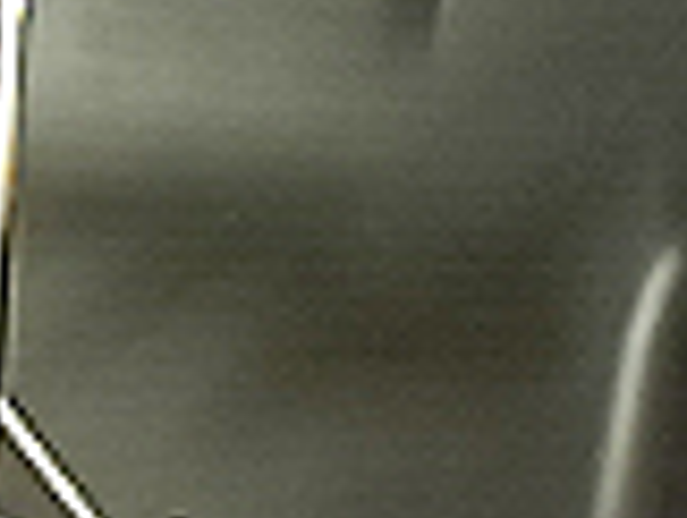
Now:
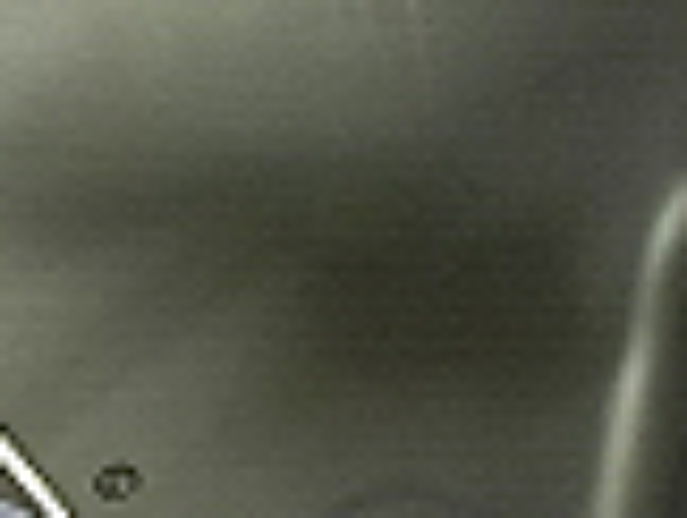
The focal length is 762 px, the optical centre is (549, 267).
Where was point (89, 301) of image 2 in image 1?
[156, 374]
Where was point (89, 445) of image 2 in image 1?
[152, 502]
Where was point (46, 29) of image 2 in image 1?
[128, 146]
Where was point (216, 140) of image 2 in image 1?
[266, 232]
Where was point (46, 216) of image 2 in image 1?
[123, 303]
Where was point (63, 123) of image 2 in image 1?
[139, 223]
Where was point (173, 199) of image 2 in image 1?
[229, 284]
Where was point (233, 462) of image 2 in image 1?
[274, 512]
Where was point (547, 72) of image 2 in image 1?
[545, 163]
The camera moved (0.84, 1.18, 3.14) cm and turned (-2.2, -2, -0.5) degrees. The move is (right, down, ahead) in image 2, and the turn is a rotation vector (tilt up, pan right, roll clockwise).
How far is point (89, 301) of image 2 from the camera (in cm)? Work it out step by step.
Same point in image 1: (156, 374)
Lens distortion: small
Without the rotation = (156, 374) rotated by (2.2, 2, 0.5) degrees = (190, 340)
Disparity in x = 190 - 89 = 101 px
Pixels from centre = 190 - 549 = -359 px
Depth = (focal length × move right - pixels from centre × move ahead) / disparity = (762 × 0.84 - (-359) × 3.14) / 101 = (640.08 - (-1127.26)) / 101 = 1767.34 / 101 = 17.5 cm
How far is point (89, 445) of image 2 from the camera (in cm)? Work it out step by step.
Same point in image 1: (152, 502)
Lens distortion: small
Without the rotation = (152, 502) rotated by (2.2, 2, 0.5) degrees = (187, 463)
Disparity in x = 187 - 89 = 98 px
Pixels from centre = 187 - 549 = -362 px
Depth = (focal length × move right - pixels from centre × move ahead) / disparity = (762 × 0.84 - (-362) × 3.14) / 98 = (640.08 - (-1136.68)) / 98 = 1776.76 / 98 = 18.1 cm
